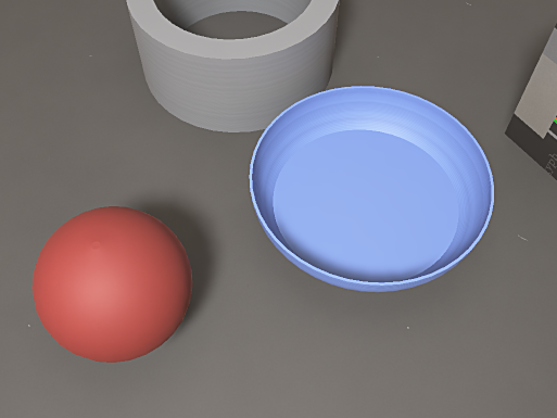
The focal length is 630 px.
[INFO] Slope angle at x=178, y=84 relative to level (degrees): 90
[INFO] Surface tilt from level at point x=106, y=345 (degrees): 75
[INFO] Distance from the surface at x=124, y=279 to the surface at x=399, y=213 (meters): 0.126
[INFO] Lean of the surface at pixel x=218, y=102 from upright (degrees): 0
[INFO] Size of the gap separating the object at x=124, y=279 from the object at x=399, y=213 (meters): 0.032
